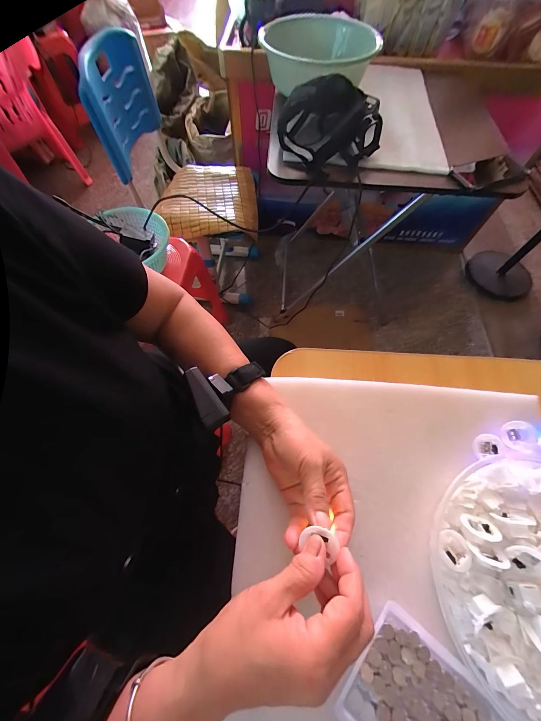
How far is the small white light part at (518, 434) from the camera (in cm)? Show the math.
Edges: (500, 436), (540, 436)
Physical span ≈ 4.8 cm
Span in the image = 540 - 500 = 40 px
Focal length ≈ 270 px
Distance = focal length * physical span / span in the image = 270 * 4.8 / 40 = 32.4 cm
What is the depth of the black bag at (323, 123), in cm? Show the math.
Edges: (277, 123), (382, 123)
Physical span ≈ 23.2 cm
Span in the image = 382 - 277 = 105 px
Distance = focal length * physical span / span in the image = 270 * 23.2 / 105 = 59.7 cm
